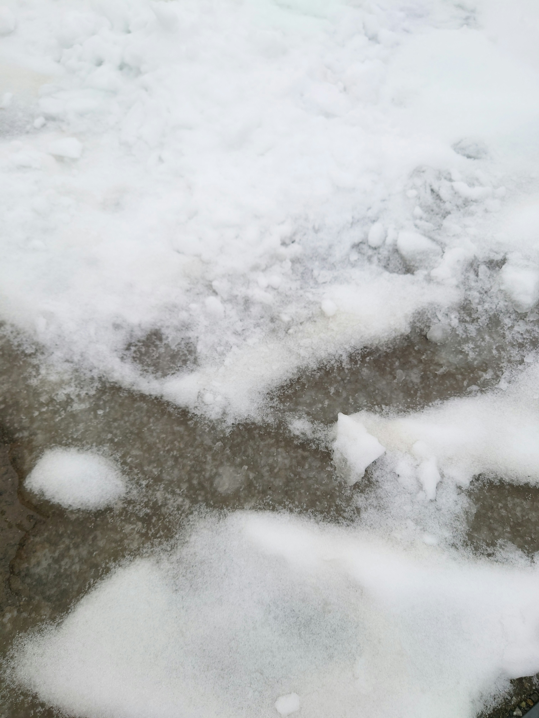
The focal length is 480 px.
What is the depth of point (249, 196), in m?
0.881
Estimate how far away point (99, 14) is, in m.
1.028
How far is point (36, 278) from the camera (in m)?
0.823
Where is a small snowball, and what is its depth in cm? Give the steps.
Position in the image: (76, 479)
Edge pixels: (30, 473), (124, 485)
Size in pixels = √((124 - 30)² + (485 - 473)²) = 95 px
Actual size ≈ 14.0 cm
Depth = focal length × actual size / size in pixels = 480 × 14.0 / 95 = 70.7 cm
